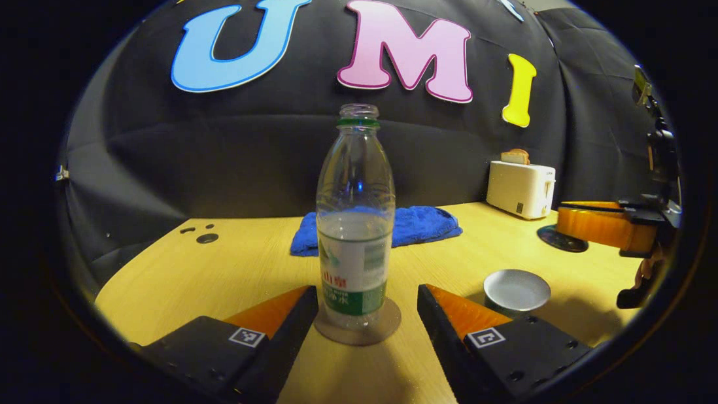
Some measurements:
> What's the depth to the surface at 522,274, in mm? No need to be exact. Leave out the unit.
173
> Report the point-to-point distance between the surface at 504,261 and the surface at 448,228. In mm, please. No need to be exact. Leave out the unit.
133
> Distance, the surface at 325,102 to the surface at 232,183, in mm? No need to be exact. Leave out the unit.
285
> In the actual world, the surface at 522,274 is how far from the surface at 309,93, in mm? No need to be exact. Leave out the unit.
488
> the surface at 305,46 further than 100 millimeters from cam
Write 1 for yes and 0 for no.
1
